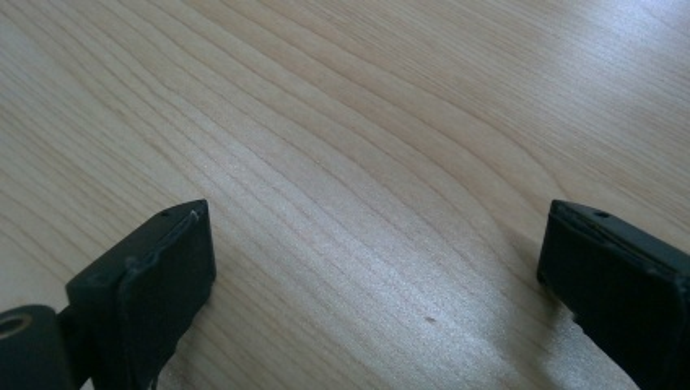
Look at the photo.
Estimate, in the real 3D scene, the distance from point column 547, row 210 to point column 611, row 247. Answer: roughly 45 mm
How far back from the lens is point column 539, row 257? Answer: The camera is 95 mm from point column 539, row 257.
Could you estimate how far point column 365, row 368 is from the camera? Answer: Point column 365, row 368 sits about 88 mm away.
